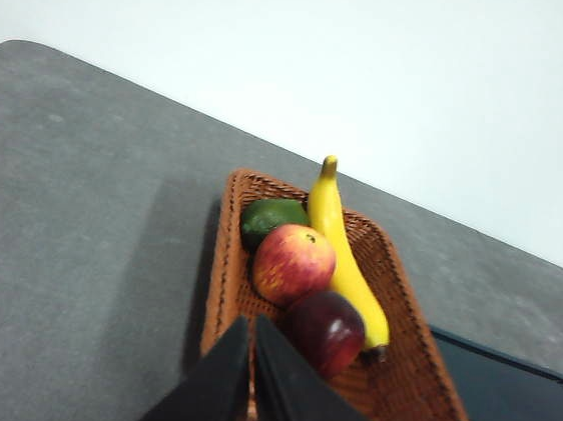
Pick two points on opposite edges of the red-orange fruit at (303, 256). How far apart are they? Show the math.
Physical span: about 7.5 cm
Opposite edges: (252, 277), (332, 246)
Span in pixels = sqrt((332 - 252)^2 + (277 - 246)^2) = 86 px
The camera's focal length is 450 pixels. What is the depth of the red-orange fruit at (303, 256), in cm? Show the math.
Distance from the camera = focal length * physical span / span in pixels = 450 * 7.5 / 86 = 39.2 cm
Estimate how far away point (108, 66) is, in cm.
68.8
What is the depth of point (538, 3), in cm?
65.1
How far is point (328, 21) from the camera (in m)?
0.658
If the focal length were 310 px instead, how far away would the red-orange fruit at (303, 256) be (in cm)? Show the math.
Distance from the camera = focal length * physical span / span in pixels = 310 * 7.5 / 86 = 27.0 cm
